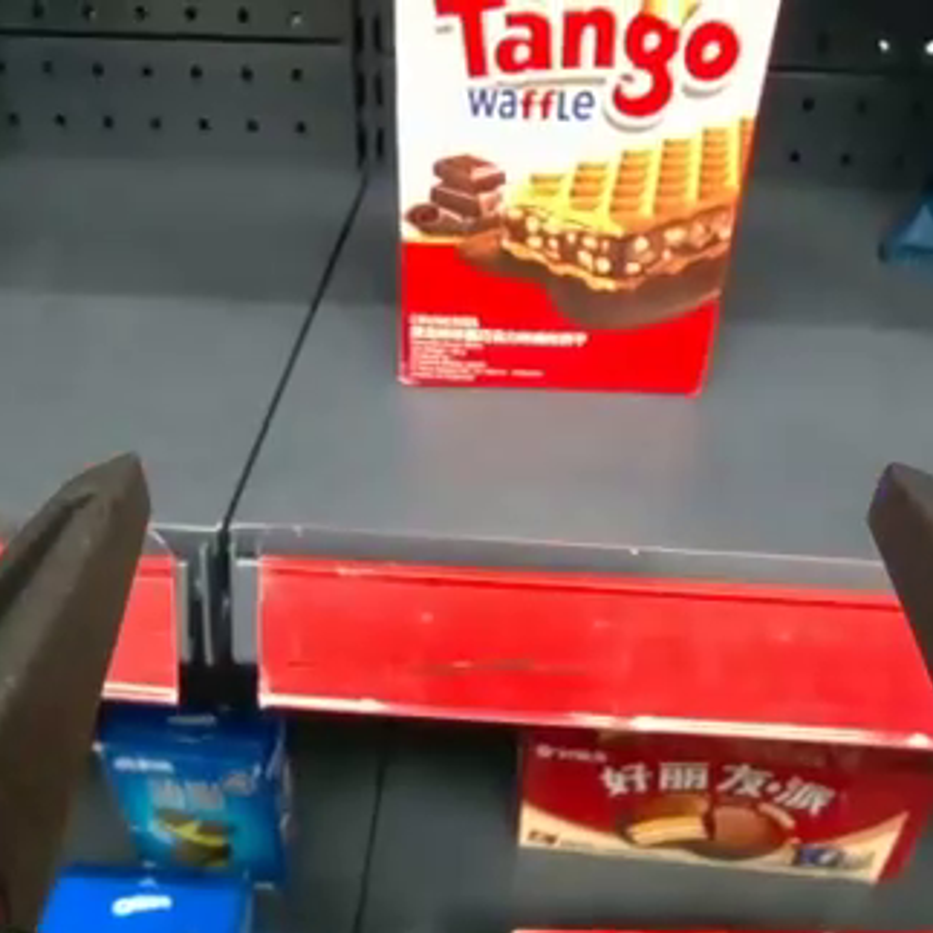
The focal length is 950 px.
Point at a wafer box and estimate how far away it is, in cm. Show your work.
Pixel: (584, 189)
Endpoints: (397, 197), (740, 197)
Size in the image = 740 − 397 = 343 px
Real size ≈ 10.8 cm
Distance from the camera = focal length × real size / size in the image = 950 × 10.8 / 343 = 29.9 cm
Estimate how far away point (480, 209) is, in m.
0.29
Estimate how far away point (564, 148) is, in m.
0.28
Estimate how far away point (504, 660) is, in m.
0.26
